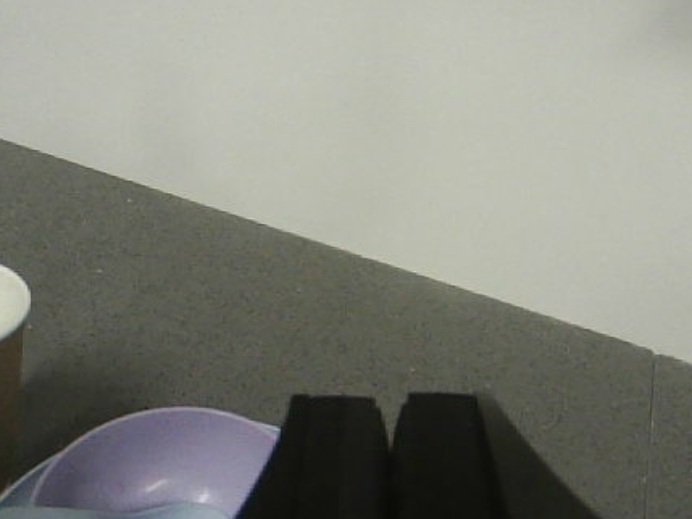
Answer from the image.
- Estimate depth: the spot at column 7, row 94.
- I'd estimate 83.8 centimetres.
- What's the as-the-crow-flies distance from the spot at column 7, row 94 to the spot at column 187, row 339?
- Somewhere around 39.1 centimetres.
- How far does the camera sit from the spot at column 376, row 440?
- Roughly 10.4 centimetres.
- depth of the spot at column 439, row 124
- About 67.4 centimetres.
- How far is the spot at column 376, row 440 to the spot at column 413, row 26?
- Estimated: 58.5 centimetres.
